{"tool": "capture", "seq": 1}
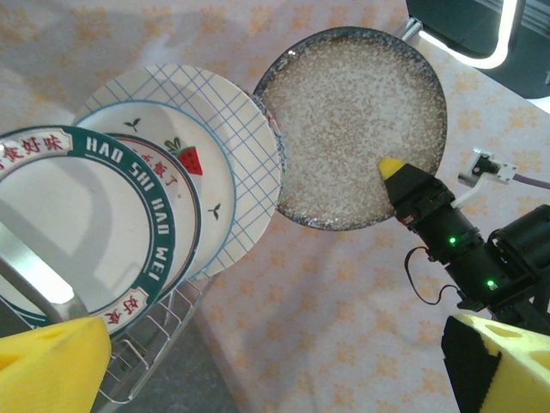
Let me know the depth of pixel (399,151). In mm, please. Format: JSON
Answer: {"answer_mm": 453}
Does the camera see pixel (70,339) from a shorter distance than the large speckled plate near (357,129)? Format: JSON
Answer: {"answer": true}
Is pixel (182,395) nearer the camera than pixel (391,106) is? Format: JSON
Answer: {"answer": false}
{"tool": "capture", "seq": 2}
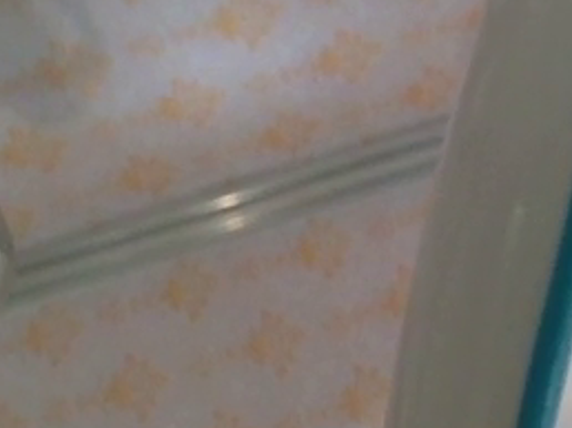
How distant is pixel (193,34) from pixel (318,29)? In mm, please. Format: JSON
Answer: {"answer_mm": 88}
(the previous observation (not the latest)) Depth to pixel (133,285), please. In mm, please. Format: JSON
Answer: {"answer_mm": 283}
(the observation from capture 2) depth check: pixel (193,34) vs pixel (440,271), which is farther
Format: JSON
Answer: {"answer": "pixel (193,34)"}
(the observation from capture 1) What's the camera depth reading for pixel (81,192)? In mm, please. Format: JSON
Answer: {"answer_mm": 277}
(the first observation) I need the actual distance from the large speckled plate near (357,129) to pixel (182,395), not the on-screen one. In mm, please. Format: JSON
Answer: {"answer_mm": 647}
